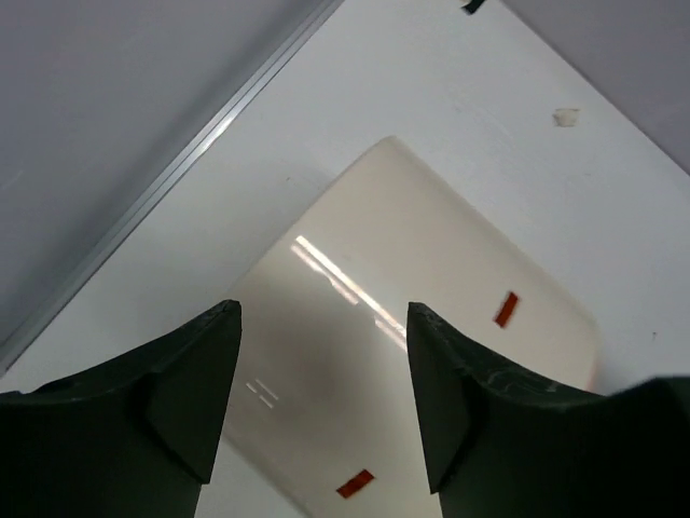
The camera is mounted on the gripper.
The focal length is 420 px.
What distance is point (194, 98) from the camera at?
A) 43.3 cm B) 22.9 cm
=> A) 43.3 cm
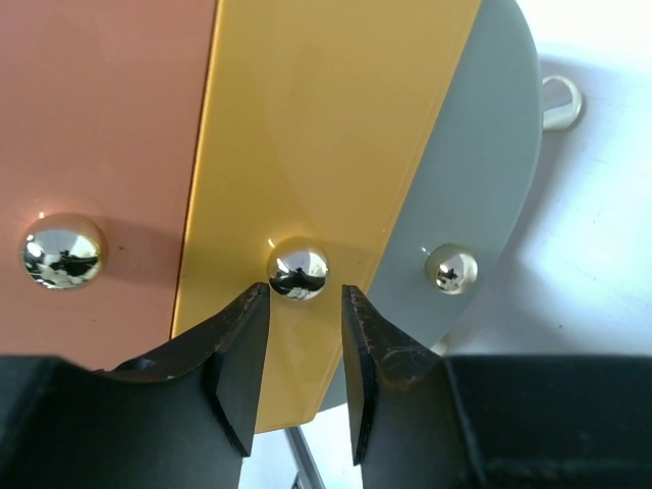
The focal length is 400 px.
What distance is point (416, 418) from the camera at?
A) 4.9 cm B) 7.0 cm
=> A) 4.9 cm
